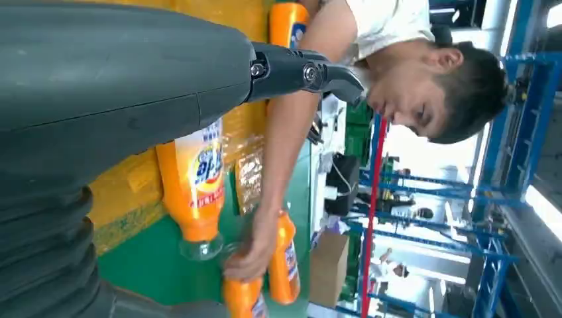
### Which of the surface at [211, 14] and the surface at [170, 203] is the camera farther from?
The surface at [211, 14] is the more distant one.

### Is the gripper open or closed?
It cannot be determined clearly

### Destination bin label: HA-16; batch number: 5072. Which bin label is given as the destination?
The destination bin label is HA-16.

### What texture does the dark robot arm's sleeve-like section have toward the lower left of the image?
Ribbed, with repeated folds

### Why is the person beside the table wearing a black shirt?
The person's shirt is white, not black.

